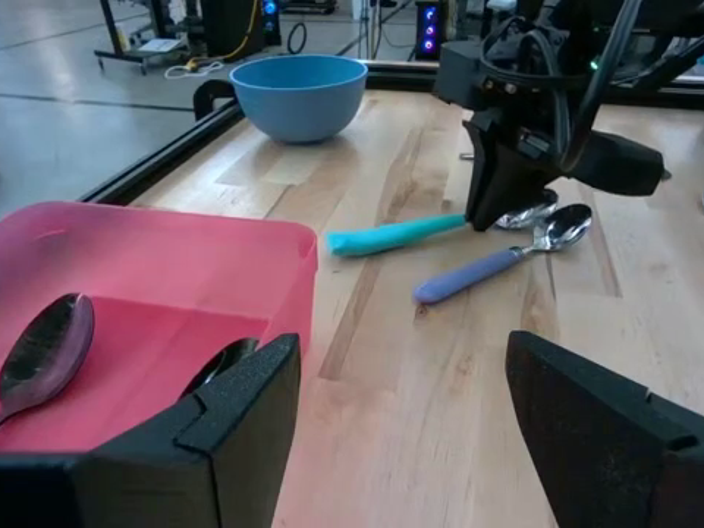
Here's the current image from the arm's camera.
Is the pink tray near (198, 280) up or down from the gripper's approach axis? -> Down
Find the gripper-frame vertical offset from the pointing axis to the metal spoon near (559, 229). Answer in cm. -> 4.0 centimeters down
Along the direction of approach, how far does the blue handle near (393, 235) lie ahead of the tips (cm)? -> 24.4 centimeters
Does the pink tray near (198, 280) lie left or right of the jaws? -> Left
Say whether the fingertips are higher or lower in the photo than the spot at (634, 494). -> Higher
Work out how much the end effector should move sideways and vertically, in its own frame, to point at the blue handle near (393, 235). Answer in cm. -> 1.4 centimeters right, then 4.2 centimeters down
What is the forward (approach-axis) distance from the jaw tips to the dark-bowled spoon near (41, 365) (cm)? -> 11.4 centimeters
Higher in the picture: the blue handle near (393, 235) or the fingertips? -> The blue handle near (393, 235)
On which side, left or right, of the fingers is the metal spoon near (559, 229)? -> Right
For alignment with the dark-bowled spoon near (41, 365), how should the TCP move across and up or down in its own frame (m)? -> 0.175 meters left, then 0.075 meters down
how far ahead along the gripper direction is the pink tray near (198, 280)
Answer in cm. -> 17.7 centimeters
